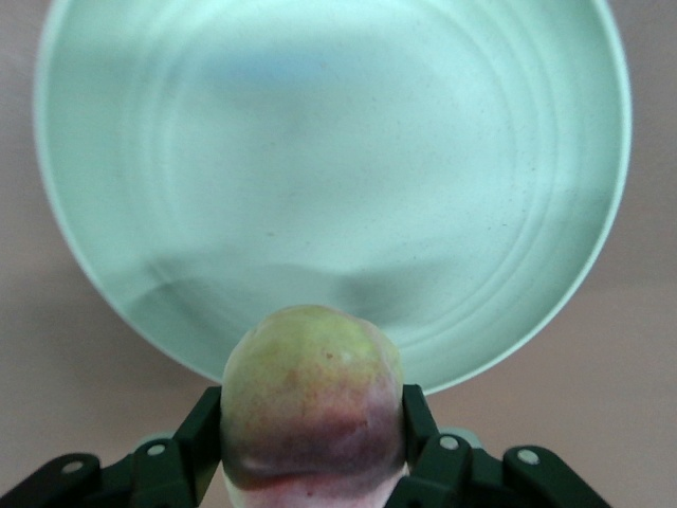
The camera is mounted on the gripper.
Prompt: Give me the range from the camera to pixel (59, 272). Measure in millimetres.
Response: 216

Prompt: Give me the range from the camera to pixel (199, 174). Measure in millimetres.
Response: 182

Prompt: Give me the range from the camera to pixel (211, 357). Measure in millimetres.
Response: 218

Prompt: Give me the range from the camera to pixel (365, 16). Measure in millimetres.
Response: 149

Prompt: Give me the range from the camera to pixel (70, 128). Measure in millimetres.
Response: 161

